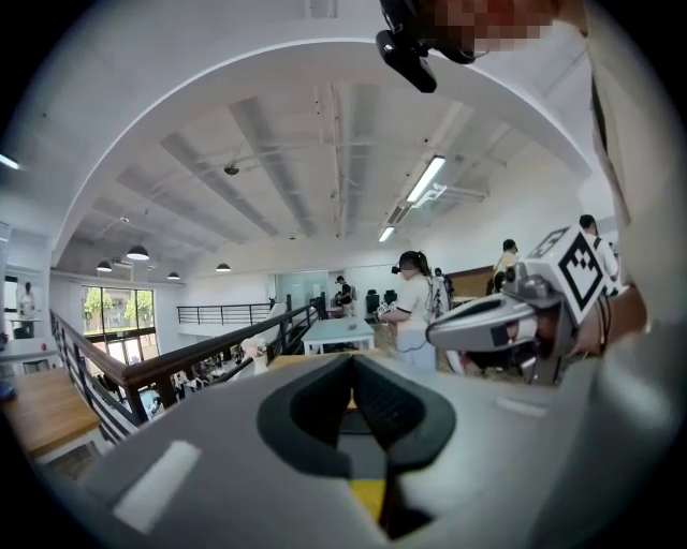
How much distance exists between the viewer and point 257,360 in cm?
65.4

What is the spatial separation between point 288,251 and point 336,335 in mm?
4833

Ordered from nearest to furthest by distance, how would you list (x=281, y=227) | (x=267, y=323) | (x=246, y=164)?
(x=267, y=323) → (x=246, y=164) → (x=281, y=227)

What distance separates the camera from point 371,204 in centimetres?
419.1

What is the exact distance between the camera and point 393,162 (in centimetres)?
263.9

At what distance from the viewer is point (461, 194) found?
2.570 m

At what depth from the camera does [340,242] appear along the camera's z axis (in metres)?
5.997

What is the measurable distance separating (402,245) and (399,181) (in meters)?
3.100

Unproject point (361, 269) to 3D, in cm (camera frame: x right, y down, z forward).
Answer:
(55.7, -14.0, 594.9)

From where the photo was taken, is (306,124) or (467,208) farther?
(467,208)

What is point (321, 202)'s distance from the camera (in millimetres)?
4137

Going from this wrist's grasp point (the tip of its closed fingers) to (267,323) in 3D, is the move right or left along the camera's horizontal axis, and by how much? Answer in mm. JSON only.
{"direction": "left", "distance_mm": 735}

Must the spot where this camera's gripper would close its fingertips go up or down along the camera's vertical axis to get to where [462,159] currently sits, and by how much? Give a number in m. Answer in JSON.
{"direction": "up", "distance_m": 1.821}

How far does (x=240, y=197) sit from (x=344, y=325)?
3.929 metres

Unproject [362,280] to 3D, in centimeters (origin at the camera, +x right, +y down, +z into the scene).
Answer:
(59.6, 25.7, 593.2)

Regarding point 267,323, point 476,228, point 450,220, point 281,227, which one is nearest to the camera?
point 267,323

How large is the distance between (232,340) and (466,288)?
4.690 meters

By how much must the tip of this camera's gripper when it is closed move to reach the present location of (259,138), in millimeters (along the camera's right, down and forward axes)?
(-1367, -2166, 1803)

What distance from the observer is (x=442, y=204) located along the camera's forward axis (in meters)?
3.658

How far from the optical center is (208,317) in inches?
208.82

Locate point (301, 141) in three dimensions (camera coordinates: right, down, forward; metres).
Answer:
(-0.723, -2.133, 2.120)

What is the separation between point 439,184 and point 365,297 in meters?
4.365

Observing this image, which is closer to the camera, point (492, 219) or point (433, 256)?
point (492, 219)

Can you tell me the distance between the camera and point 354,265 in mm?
5945

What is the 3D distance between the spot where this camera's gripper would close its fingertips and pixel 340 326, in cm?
221.8

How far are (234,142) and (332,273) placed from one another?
4.852 meters
